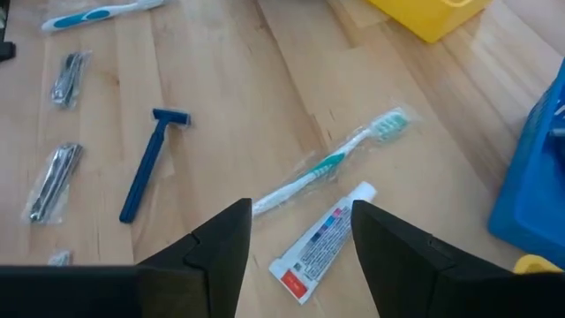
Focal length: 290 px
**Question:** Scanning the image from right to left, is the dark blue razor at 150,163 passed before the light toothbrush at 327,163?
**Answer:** no

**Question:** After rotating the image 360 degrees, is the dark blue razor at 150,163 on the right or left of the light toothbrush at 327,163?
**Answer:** left

